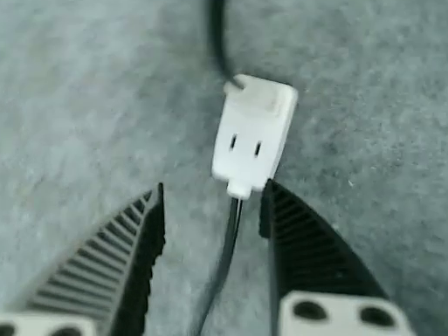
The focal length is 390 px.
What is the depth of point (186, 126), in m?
0.225
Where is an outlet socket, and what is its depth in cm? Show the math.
Position in the image: (254, 140)
Endpoints: (236, 197), (264, 79)
Apparent size = sqrt((264 - 236)^2 + (197 - 79)^2) = 121 px
Physical size: about 5.9 cm
Depth = focal length * physical size / apparent size = 390 * 5.9 / 121 = 19.0 cm
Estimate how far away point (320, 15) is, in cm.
20.3
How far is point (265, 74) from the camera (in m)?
0.211
